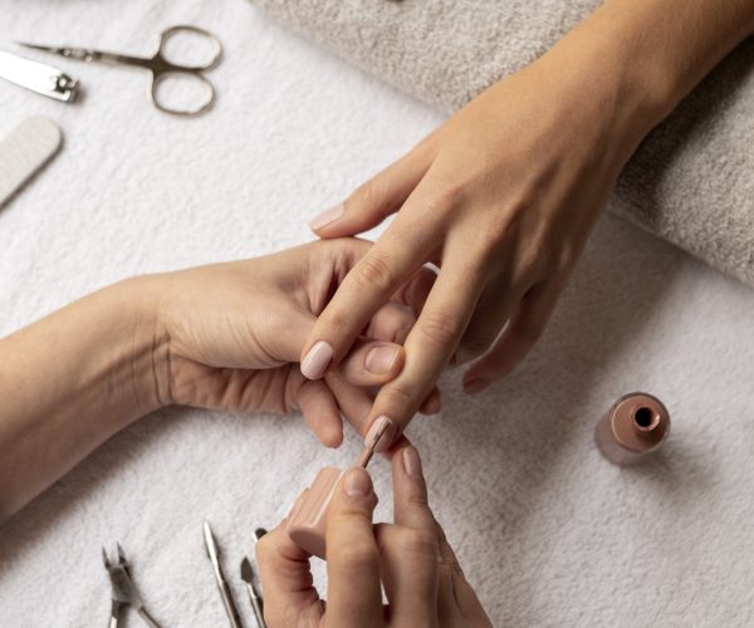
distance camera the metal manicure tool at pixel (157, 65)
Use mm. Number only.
628
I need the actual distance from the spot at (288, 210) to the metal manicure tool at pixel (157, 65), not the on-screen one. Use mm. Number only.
94
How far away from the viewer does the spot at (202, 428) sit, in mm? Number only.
582
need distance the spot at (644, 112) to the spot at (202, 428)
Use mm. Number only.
231
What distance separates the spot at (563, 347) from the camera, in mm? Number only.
595
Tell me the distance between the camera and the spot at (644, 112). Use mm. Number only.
553
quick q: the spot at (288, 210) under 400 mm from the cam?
no
